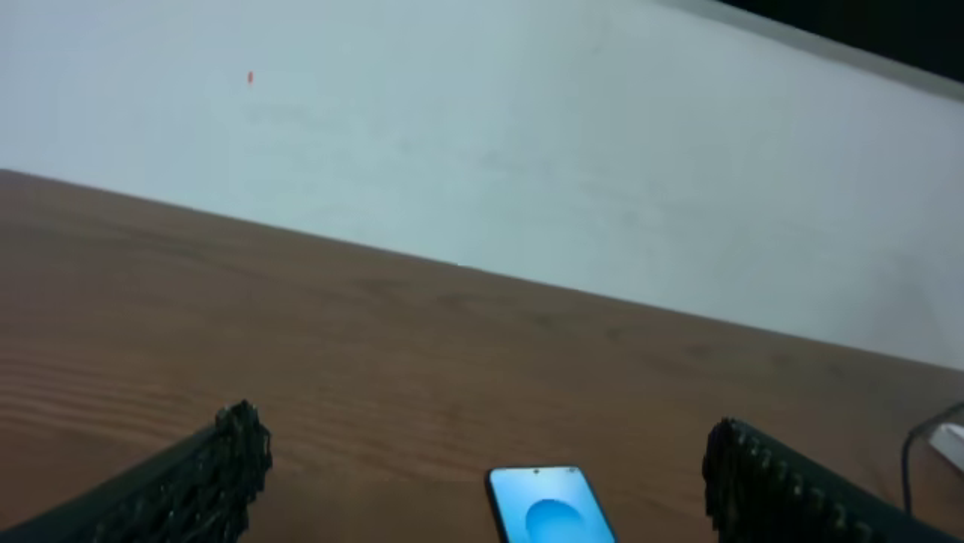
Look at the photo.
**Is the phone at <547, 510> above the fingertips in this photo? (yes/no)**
No

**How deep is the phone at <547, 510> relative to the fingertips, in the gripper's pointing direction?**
5.8 inches

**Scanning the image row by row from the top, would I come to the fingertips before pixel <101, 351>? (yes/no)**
No

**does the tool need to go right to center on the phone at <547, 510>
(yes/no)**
Yes

